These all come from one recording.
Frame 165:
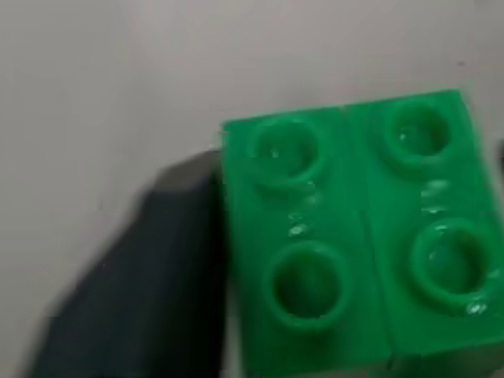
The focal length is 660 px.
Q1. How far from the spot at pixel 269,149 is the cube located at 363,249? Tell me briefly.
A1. Approximately 1.9 centimeters.

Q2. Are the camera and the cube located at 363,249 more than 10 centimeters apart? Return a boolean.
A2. False

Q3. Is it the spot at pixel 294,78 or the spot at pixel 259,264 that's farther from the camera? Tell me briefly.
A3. I think the spot at pixel 294,78.

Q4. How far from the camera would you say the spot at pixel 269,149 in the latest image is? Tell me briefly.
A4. Its depth is about 8.8 centimeters.

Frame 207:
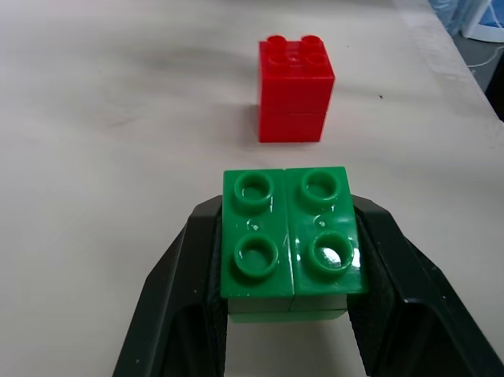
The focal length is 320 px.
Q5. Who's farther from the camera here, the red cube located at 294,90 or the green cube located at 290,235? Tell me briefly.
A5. I think the red cube.

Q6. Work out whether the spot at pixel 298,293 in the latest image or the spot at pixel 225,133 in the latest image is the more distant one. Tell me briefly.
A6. the spot at pixel 225,133 in the latest image

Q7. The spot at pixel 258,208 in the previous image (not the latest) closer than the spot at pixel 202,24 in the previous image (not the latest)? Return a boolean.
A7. True

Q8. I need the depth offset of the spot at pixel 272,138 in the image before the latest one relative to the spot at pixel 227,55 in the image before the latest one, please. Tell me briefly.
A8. Something like -4.1 centimeters.

